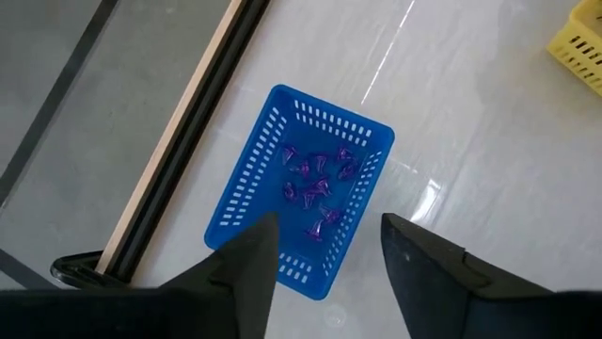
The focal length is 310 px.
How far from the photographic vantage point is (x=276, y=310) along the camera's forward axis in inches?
11.86

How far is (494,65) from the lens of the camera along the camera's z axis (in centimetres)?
30.3

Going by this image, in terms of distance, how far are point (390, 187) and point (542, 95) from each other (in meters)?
0.173

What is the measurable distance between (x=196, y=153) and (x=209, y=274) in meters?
0.286

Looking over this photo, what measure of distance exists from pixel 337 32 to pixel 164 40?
121.7 centimetres

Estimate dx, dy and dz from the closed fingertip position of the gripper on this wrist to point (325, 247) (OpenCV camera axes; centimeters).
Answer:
(1.1, 5.3, 18.6)

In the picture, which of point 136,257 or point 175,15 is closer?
point 136,257

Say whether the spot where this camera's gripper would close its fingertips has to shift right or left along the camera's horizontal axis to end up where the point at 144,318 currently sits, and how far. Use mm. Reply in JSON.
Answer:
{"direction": "left", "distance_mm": 29}

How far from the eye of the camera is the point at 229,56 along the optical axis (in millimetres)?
327

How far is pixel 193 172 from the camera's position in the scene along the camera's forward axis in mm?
327

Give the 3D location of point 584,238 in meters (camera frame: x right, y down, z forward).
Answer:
(0.259, 0.061, 0.278)

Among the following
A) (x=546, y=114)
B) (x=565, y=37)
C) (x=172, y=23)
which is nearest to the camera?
(x=565, y=37)

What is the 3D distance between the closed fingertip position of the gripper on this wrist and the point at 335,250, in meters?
0.168

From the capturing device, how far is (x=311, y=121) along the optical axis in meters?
0.296

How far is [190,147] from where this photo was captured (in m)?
0.324

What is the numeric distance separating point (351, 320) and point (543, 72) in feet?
1.010

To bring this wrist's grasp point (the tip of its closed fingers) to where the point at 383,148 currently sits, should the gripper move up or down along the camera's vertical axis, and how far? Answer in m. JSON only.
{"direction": "up", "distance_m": 0.039}

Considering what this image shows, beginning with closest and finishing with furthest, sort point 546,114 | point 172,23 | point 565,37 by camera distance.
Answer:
point 565,37 < point 546,114 < point 172,23

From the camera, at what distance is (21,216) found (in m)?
1.280

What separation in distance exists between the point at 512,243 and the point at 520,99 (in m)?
0.140

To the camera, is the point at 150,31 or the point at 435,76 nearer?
the point at 435,76

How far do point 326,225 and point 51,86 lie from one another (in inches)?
62.77

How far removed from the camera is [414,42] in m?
0.315

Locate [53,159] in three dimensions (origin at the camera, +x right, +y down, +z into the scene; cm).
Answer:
(-107.2, -5.6, 128.9)

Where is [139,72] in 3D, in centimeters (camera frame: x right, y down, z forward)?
(-69.4, -42.6, 128.0)

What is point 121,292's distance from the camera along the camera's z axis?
3.6 centimetres

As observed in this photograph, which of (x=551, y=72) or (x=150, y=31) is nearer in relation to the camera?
(x=551, y=72)
